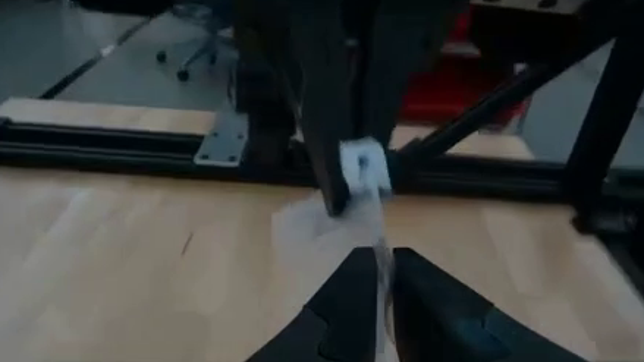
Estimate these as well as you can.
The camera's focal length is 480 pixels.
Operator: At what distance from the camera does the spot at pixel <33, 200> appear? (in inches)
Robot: approx. 19.2 in
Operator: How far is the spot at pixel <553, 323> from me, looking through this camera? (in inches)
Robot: approx. 15.4 in
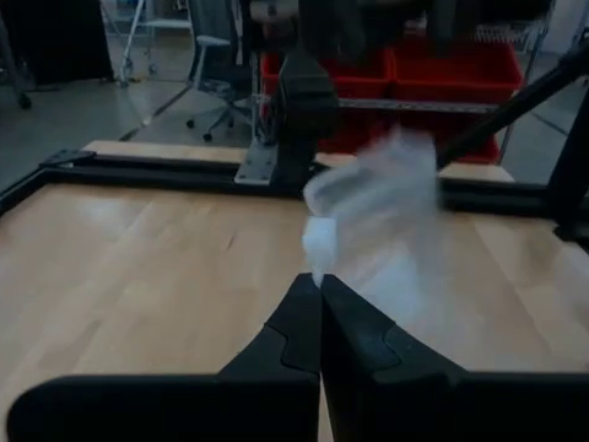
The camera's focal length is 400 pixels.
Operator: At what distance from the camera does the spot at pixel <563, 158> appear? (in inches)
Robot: approx. 20.7 in
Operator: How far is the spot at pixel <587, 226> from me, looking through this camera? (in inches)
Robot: approx. 20.7 in
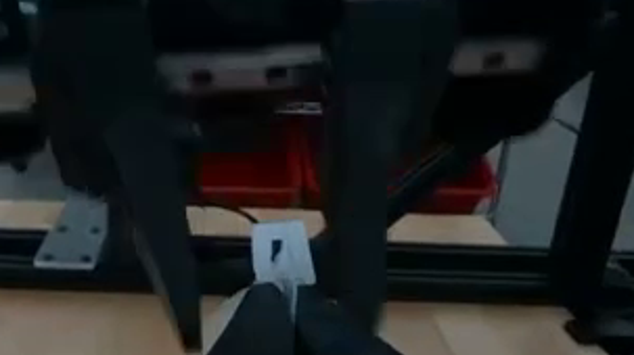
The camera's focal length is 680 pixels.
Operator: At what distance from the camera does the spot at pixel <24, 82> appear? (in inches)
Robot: approx. 6.8 in
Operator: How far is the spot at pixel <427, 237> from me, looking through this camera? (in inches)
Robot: approx. 26.8 in
